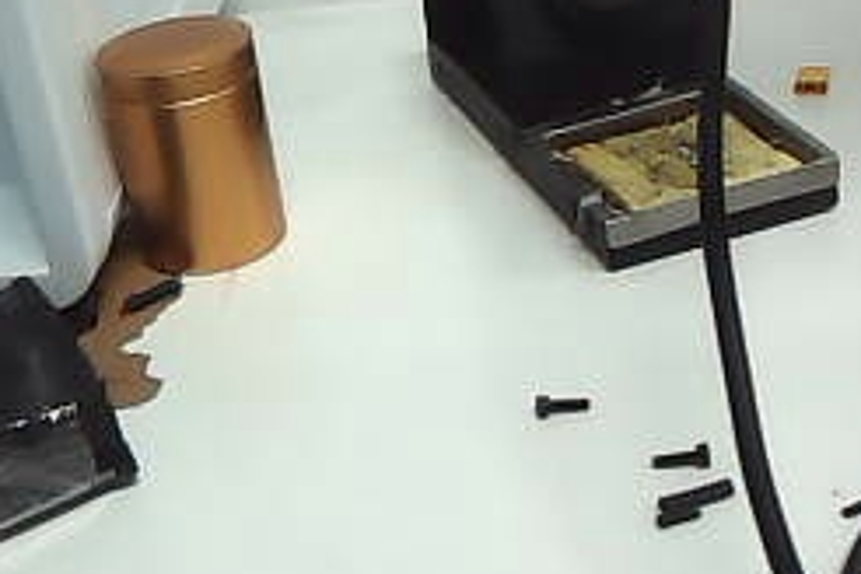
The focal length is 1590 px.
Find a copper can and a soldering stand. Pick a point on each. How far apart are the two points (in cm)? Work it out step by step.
Copper can: pixel (187, 138), depth ≈ 45.0 cm
Soldering stand: pixel (617, 82), depth ≈ 51.2 cm
Offset in the image plane ≈ 13.3 cm
Depth offset = 51.2 − 45.0 = 6.2 cm
Total distance = √(offset in the image plane² + depth offset²) = √(13.3² + 6.2²) = 14.7 cm
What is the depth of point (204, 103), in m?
0.445
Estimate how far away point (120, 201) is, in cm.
47.2
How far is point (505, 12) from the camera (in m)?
0.497
